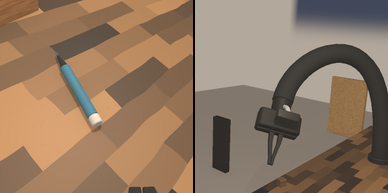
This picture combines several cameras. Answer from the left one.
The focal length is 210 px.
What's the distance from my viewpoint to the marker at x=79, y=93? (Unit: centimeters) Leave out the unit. 26.7
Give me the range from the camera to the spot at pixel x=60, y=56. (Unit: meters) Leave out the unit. 0.317
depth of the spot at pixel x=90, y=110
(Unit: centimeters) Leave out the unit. 25.4
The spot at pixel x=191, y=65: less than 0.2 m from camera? no
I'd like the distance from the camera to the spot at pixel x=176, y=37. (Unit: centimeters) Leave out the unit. 39.4
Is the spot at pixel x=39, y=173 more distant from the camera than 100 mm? yes
